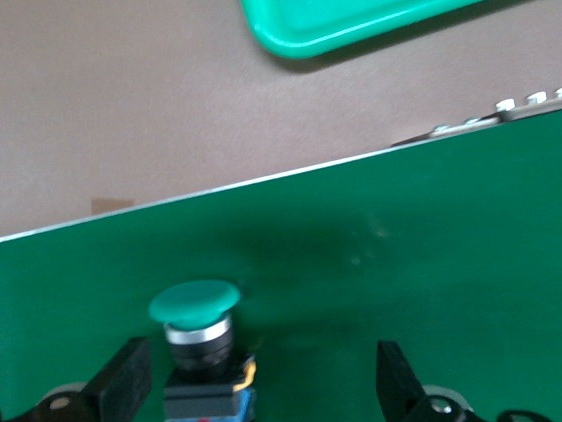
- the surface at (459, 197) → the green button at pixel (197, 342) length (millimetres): 136
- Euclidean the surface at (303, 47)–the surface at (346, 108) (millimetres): 48
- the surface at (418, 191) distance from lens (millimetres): 175
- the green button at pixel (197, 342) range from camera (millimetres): 173
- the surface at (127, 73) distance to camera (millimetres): 250
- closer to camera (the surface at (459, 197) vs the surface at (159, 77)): surface at (459, 197)
